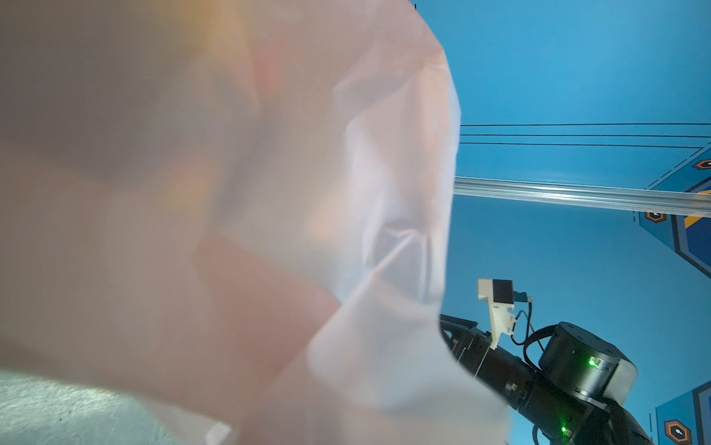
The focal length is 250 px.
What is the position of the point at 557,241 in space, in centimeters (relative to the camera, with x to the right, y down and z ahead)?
(62.2, 6.0, 73.5)

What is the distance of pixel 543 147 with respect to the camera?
2.136 feet

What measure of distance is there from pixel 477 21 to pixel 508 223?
568mm

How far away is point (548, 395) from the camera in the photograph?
0.297 meters

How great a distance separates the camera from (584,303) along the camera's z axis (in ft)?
2.157

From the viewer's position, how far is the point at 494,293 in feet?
1.204

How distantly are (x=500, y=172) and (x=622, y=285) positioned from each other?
403 millimetres

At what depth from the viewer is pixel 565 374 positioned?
0.285 meters

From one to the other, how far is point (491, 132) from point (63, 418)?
2.777ft

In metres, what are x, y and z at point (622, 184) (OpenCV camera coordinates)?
(0.750, -0.090, 0.678)

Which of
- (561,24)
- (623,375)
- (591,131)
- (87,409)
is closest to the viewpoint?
(87,409)

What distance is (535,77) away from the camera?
0.502 meters

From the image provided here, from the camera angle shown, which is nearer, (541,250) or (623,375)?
(623,375)

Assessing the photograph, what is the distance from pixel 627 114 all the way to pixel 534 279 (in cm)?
41.7

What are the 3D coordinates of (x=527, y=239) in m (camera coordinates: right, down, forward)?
(0.550, 0.056, 0.762)

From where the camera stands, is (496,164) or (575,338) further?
(496,164)

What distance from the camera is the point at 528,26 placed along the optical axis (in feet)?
1.410

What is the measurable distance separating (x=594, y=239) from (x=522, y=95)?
0.475 metres

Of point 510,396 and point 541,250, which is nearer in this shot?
point 510,396

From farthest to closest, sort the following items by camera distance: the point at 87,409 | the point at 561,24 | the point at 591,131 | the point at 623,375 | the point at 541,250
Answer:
1. the point at 541,250
2. the point at 591,131
3. the point at 561,24
4. the point at 623,375
5. the point at 87,409

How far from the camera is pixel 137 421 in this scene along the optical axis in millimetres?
249

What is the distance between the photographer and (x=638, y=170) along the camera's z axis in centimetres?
62.4

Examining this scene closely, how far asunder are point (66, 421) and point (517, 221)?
3.223 feet
